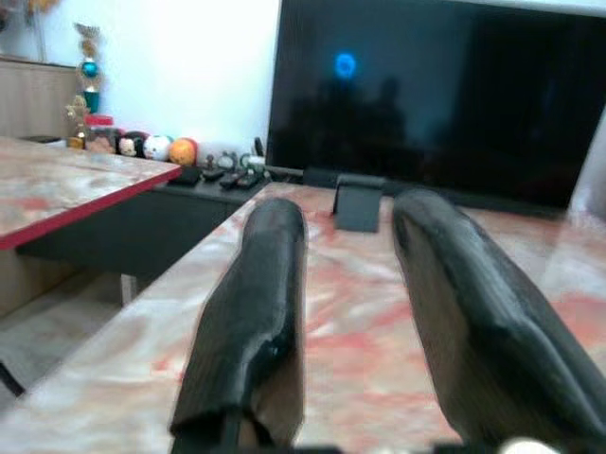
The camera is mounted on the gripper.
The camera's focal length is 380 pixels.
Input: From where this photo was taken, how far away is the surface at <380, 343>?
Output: It's 0.320 metres away.
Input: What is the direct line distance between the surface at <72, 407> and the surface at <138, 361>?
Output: It's about 0.049 metres.
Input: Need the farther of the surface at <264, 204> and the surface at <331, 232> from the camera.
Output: The surface at <331, 232>.
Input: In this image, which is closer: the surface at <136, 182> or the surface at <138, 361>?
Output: The surface at <138, 361> is nearer the lens.
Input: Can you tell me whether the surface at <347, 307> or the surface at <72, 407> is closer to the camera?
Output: the surface at <72, 407>
